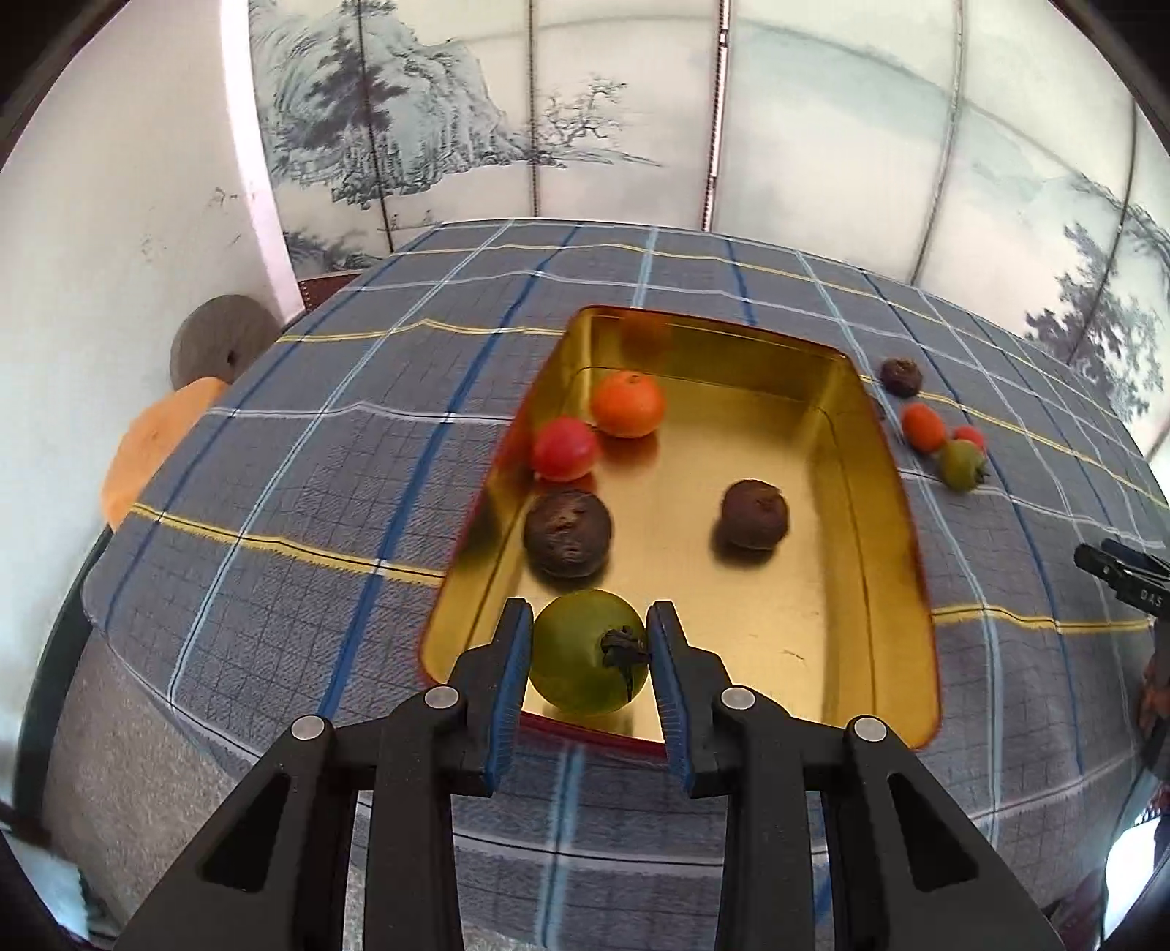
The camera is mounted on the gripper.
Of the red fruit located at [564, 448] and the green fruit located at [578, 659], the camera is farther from the red fruit.
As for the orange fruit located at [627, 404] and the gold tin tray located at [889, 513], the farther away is the orange fruit.
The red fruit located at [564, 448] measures 3.5 cm across.
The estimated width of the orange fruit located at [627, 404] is 4.1 cm.
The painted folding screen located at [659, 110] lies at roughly 67.4 cm from the camera.
